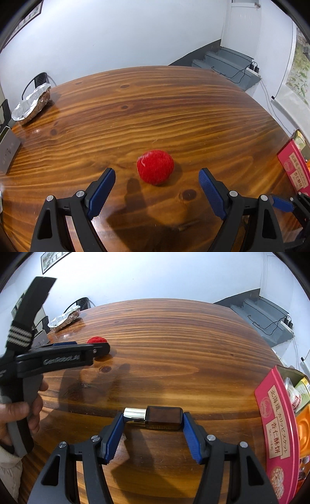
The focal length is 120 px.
the point at x=114, y=221 distance from lens:
10.3 centimeters
nearest to cam (the wooden table @ x=155, y=108|the fuzzy red ball @ x=155, y=168):
the fuzzy red ball
the fuzzy red ball @ x=155, y=168 to the wooden table @ x=155, y=108 straight line:
15.4 centimeters
distance camera to the point at x=92, y=51:
109.8 centimeters
the point at x=166, y=113 vs the point at x=198, y=85 nearer:
the point at x=166, y=113
the point at x=101, y=79 / the point at x=151, y=36 distance:
135.0 centimeters
sensor-to-point at x=151, y=36 distance:
114.9 centimeters
depth of the point at x=101, y=79:
36.3 centimeters
